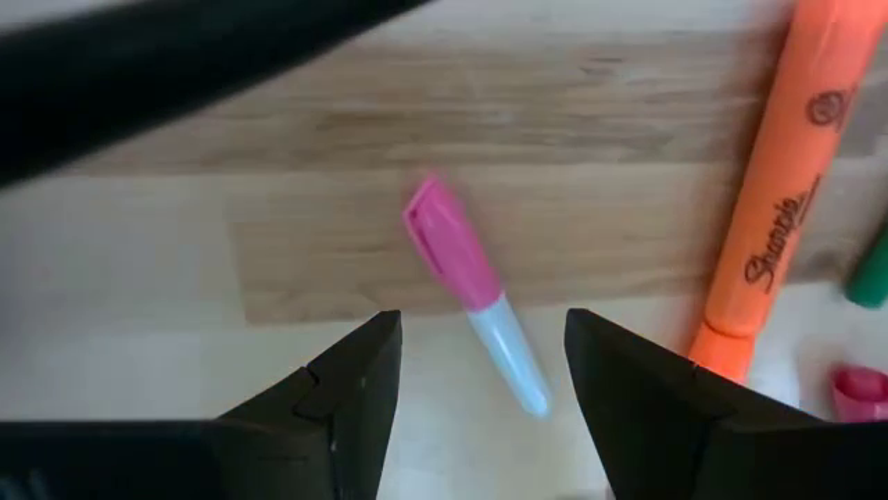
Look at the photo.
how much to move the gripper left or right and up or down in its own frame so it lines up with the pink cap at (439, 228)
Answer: You'd move 12 millimeters left and 22 millimeters up.
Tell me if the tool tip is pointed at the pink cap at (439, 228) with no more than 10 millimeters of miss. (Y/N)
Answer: N
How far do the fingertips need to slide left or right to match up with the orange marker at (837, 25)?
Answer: It comes to 83 millimeters right.
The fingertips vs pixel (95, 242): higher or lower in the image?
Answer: In the image, the fingertips appear lower than pixel (95, 242).
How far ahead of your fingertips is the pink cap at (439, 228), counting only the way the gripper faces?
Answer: About 15 millimeters, forward only.
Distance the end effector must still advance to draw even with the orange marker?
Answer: 23 millimeters more.
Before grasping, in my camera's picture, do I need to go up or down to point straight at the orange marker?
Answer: Up.
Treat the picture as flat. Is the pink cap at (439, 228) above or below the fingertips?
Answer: In the picture, the pink cap at (439, 228) is above the fingertips.
